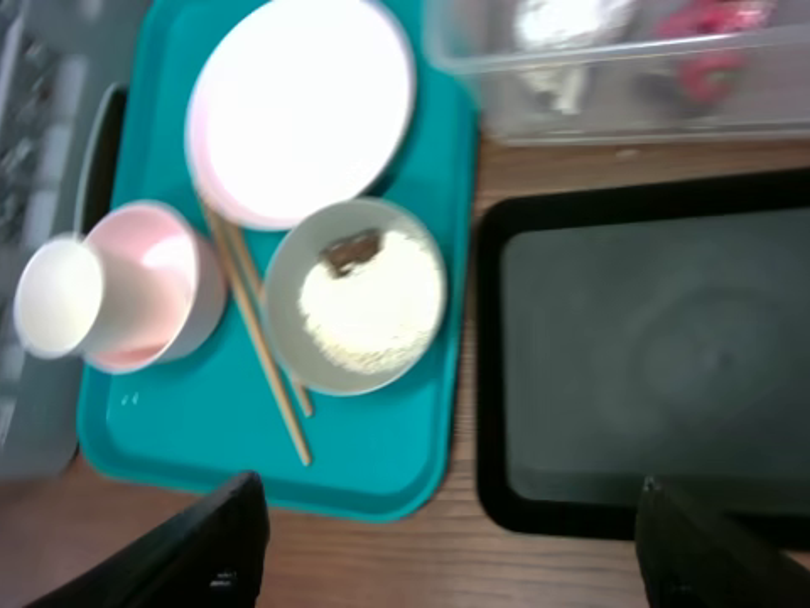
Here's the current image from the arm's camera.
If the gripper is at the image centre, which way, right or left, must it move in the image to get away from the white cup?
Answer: Right.
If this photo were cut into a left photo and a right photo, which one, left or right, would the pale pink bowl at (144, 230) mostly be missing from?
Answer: Right.
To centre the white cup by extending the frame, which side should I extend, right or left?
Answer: Left.
